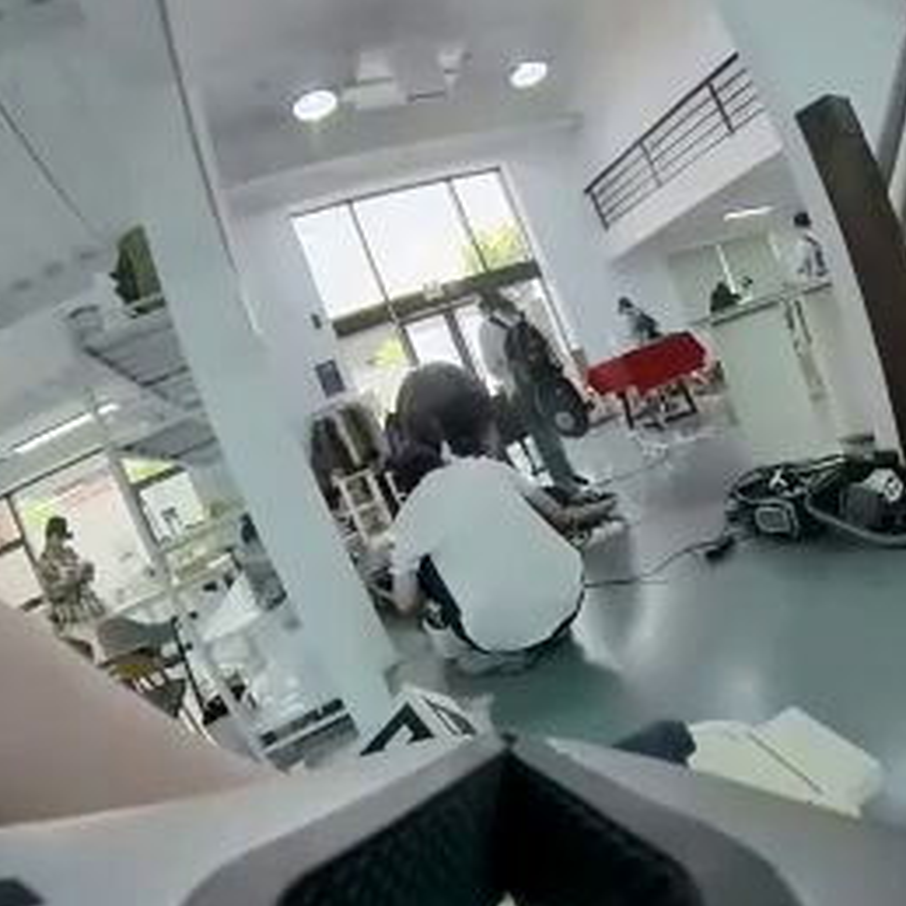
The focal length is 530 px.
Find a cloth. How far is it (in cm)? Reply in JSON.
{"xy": [508, 568], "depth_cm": 137.6}
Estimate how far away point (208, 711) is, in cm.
238.0
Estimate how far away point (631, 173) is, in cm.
687.2
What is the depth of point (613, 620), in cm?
158.2
